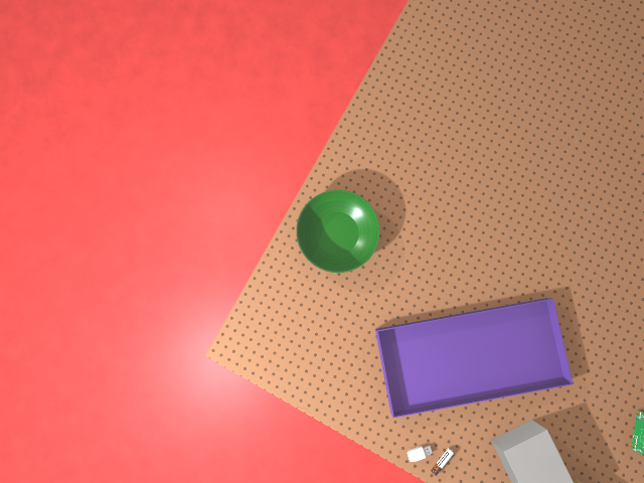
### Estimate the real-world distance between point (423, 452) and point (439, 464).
roughly 3 centimetres

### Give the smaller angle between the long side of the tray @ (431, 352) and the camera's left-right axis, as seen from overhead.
roughly 10 deg

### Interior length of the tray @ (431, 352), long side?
roughly 28 centimetres

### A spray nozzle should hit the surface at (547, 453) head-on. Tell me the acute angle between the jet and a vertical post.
roughly 0 deg

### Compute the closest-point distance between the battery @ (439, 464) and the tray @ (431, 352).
roughly 7 centimetres

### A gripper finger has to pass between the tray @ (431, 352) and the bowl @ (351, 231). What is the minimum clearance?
roughly 10 centimetres

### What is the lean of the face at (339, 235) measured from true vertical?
roughly 90 deg

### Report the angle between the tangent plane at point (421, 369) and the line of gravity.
roughly 90 deg

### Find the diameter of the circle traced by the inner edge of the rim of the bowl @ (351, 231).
roughly 13 centimetres

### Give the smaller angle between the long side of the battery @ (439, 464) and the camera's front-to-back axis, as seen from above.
roughly 37 deg

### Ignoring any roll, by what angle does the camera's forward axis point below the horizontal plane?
roughly 84 deg

